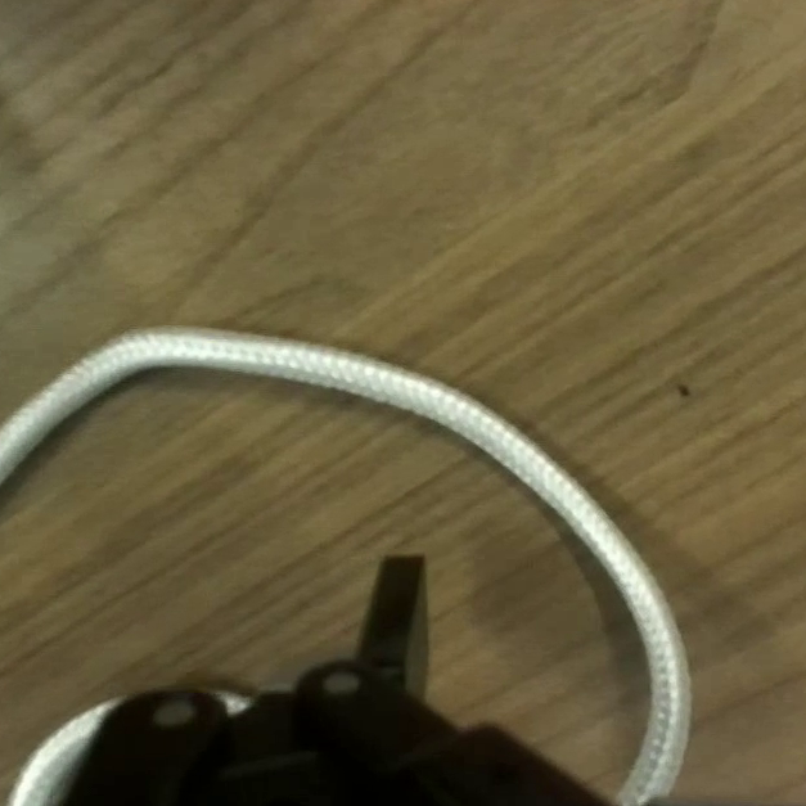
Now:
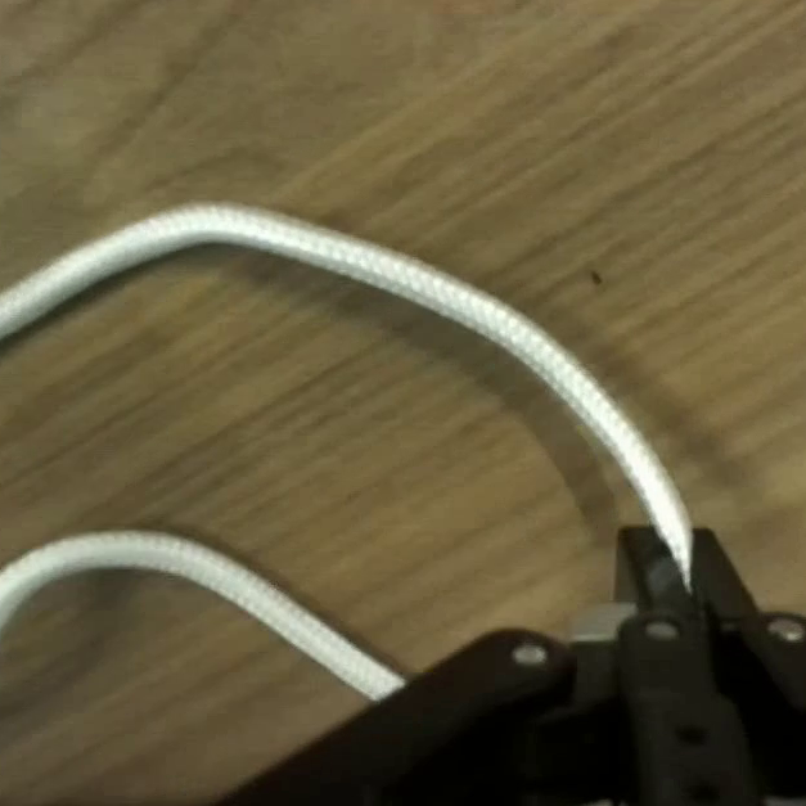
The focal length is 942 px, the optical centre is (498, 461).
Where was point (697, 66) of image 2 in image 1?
[784, 172]
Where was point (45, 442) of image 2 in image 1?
[135, 568]
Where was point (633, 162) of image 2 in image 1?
[719, 272]
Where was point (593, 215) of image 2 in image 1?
[678, 327]
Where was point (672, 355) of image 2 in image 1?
[768, 466]
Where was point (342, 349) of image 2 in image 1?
[424, 469]
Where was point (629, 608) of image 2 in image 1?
on the gripper
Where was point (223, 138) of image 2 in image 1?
[302, 268]
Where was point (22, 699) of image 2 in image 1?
out of view
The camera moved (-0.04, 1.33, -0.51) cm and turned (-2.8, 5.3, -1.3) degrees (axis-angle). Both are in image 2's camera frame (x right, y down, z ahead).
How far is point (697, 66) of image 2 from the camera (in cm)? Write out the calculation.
In image 1: (784, 172)
Lens distortion: small
Corrected for the turn = (784, 172) rotated by (2.8, -5.3, 1.3) degrees = (702, 134)
Disparity in y = 134 − 66 = 68 px
Pixels from centre = 134 − 461 = -327 px
Depth = (focal length × move down − pixels from centre × move ahead) ÷ disparity = (942 × 1.33 − (-327) × (-0.51)) ÷ 68 = (1252.86 − 166.77) ÷ 68 = 1086.09 ÷ 68 = 16.0 cm
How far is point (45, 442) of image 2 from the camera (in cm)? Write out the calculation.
In image 1: (135, 568)
Lens distortion: small
Corrected for the turn = (135, 568) rotated by (2.8, -5.3, 1.3) degrees = (31, 515)
Disparity in y = 515 − 442 = 73 px
Pixels from centre = 515 − 461 = 54 px
Depth = (focal length × move down − pixels from centre × move ahead) ÷ disparity = (942 × 1.33 − 54 × (-0.51)) ÷ 73 = (1252.86 − (-27.54)) ÷ 73 = 1280.4 ÷ 73 = 17.5 cm
